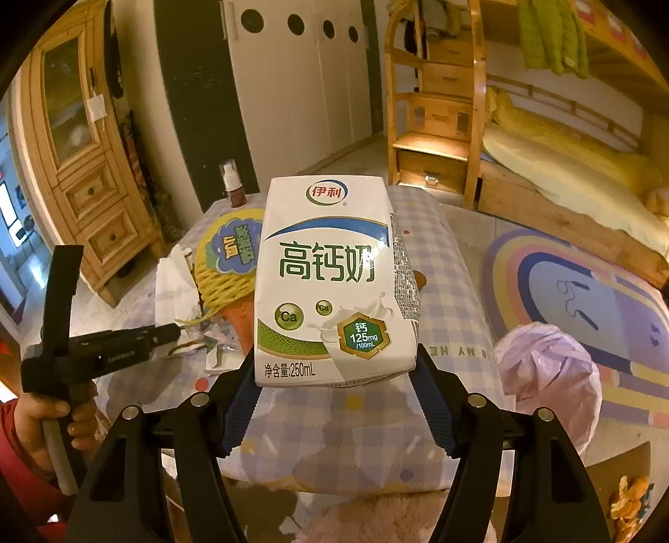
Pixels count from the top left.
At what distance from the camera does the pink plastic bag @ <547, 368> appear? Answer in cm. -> 37cm.
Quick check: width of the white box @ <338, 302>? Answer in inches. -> 3in.
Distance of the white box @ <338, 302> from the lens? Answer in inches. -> 4in.
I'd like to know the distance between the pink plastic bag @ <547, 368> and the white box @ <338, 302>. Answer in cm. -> 53cm.
